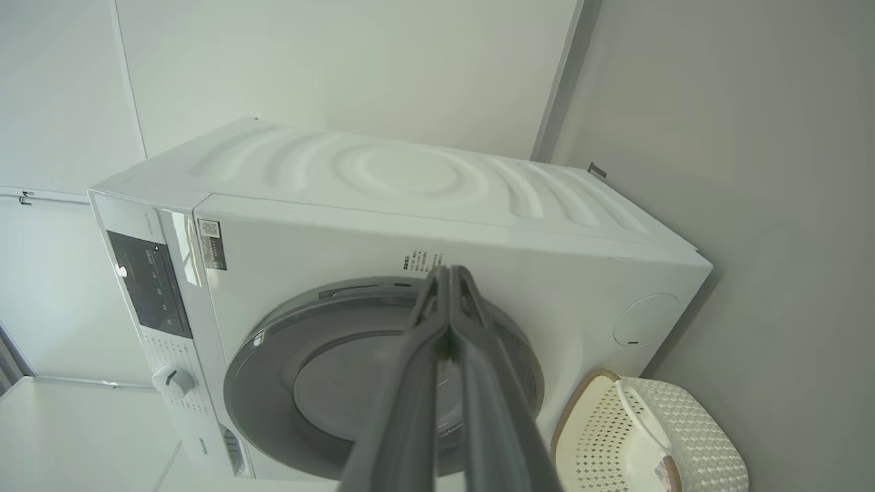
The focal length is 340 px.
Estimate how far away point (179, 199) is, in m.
0.33
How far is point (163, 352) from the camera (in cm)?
42.1
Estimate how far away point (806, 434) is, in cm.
34.2
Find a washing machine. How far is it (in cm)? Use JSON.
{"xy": [281, 227], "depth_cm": 34.8}
